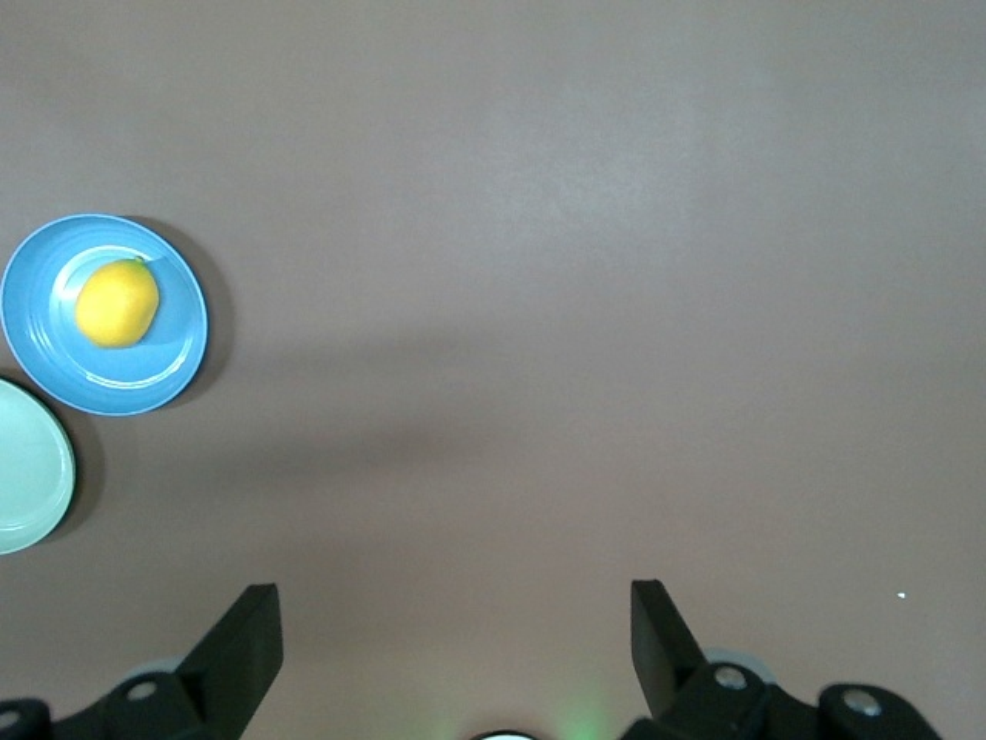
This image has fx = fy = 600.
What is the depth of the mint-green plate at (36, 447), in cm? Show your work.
Real size ≈ 15.2 cm
Edges: (37, 400), (37, 541)
Apparent size = 541 - 400 = 141 px
Distance from the camera = focal length × real size / apparent size = 600 × 15.2 / 141 = 64.7 cm
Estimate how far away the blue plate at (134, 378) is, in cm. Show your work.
Real size ≈ 19.6 cm
Edges: (28, 238), (180, 391)
Apparent size = √((180 - 28)² + (391 - 238)²) = 216 px
Distance from the camera = focal length × real size / apparent size = 600 × 19.6 / 216 = 54.4 cm
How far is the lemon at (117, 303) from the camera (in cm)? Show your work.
Real size ≈ 8.0 cm
Edges: (117, 261), (117, 347)
Apparent size = 347 - 261 = 86 px
Distance from the camera = focal length × real size / apparent size = 600 × 8.0 / 86 = 55.8 cm
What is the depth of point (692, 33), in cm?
55.6
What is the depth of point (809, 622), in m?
0.673
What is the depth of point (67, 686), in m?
0.680
